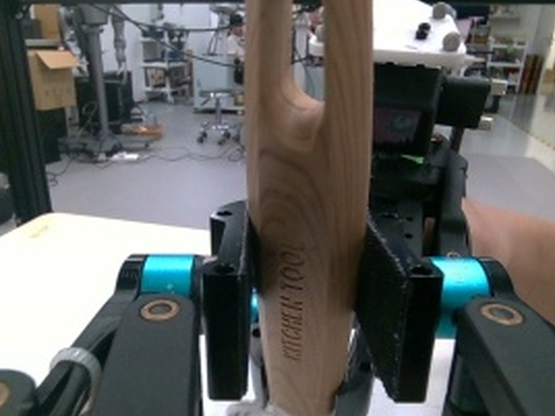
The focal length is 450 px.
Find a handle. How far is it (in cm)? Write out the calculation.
Pixel: (309, 139)
Endpoints: (249, 196), (367, 196)
Size in the image = 367 − 249 = 118 px
Real size ≈ 2.4 cm
Depth = focal length × real size ÷ size in the image = 450 × 2.4 ÷ 118 = 9.2 cm
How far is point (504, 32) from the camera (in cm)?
489.5
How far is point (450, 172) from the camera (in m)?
0.193
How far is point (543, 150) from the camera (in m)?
3.797
